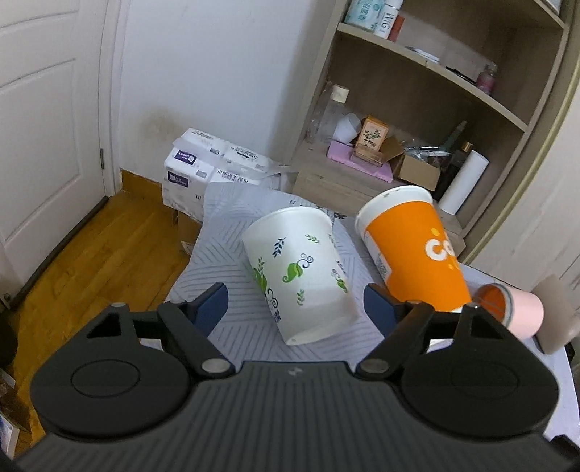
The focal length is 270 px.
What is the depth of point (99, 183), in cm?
104.6
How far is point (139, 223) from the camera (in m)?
1.116
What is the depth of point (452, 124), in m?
0.689
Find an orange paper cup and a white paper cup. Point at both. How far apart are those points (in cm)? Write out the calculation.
Orange paper cup: at (399, 227), depth: about 22.2 cm
White paper cup: at (297, 268), depth: about 16.3 cm
Difference across the image: about 9.3 cm
Depth difference = 22.2 - 16.3 = 5.9 cm
Distance = sqrt(difference across the image^2 + depth difference^2) = sqrt(9.3^2 + 5.9^2) = 11.0 cm
